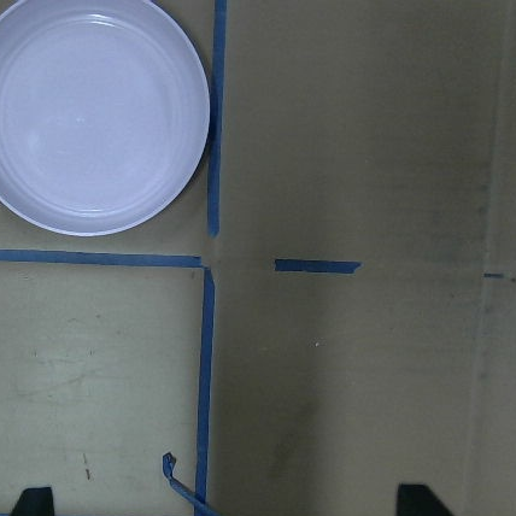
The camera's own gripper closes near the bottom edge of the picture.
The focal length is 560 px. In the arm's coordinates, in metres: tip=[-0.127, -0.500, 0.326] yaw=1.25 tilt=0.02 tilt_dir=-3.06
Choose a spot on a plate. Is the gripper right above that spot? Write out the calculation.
Plate: pixel (87, 91)
Spot straight below the gripper: (202, 322)
Offset right in the image: about -0.095 m
Offset up in the image: about 0.198 m
Image right, in the arm's axes = (cos(yaw), sin(yaw)) = (cos(1.25), sin(1.25)) = (0.315, 0.949)
Image up, in the arm's axes = (-sin(yaw), cos(yaw)) = (-0.949, 0.315)
Move = offset right * image right + offset up * image up = -0.095 * (0.315, 0.949) + 0.198 * (-0.949, 0.315) = (-0.218, -0.028) m
Goal = tip + move = (-0.127, -0.500) + (-0.218, -0.028) = (-0.345, -0.528) m
Length of the move = sqrt((-0.218)^2 + (-0.028)^2) = 0.220 m
Lined up (within 0.02 m)? 0.220 >= 0.02, so no
